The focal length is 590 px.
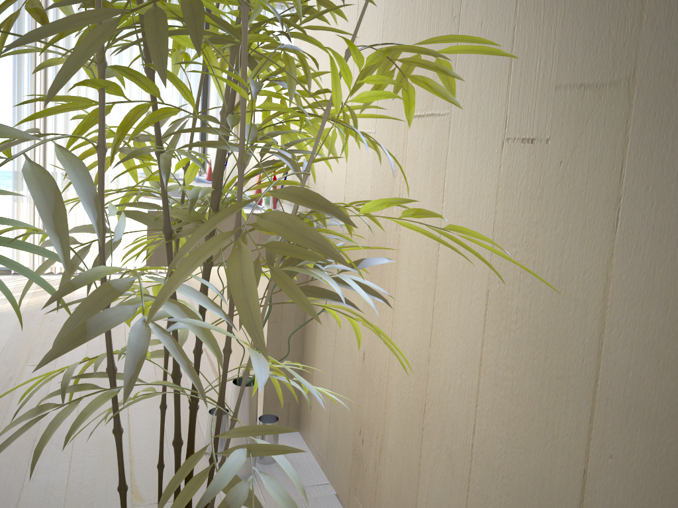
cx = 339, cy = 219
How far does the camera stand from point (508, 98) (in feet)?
3.30

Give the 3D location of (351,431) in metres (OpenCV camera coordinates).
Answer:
(0.04, 0.59, 1.62)

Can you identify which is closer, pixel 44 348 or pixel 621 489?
pixel 621 489

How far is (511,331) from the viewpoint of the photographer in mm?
982

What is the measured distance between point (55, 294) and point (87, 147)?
3752 millimetres

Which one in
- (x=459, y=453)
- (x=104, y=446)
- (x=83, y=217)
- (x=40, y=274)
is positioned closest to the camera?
(x=40, y=274)

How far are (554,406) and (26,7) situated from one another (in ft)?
3.15

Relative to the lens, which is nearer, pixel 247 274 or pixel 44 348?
pixel 247 274

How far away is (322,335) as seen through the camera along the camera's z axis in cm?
187

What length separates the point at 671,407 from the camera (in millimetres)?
699

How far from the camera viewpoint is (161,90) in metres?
4.10

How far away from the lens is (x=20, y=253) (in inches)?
154

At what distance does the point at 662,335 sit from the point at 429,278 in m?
0.57

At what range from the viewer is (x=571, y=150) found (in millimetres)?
862

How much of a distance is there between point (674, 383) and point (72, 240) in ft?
2.53

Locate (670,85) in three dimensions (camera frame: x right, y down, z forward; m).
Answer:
(0.40, -0.16, 0.71)

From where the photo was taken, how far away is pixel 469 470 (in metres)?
1.09

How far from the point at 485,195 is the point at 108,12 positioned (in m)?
0.76

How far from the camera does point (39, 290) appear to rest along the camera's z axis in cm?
368

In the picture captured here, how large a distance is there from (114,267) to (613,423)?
0.66m

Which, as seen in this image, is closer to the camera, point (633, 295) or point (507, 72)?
point (633, 295)

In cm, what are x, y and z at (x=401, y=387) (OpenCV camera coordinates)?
(14, 39, 135)

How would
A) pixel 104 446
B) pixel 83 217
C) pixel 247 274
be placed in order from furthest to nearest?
pixel 83 217 > pixel 104 446 > pixel 247 274
